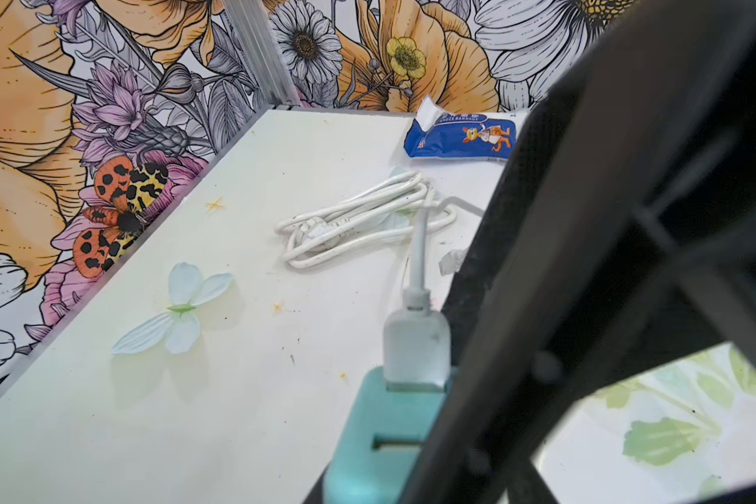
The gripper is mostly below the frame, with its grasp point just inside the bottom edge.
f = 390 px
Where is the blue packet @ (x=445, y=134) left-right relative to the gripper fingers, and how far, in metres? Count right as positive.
0.017

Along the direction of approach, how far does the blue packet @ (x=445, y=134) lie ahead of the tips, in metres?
0.424

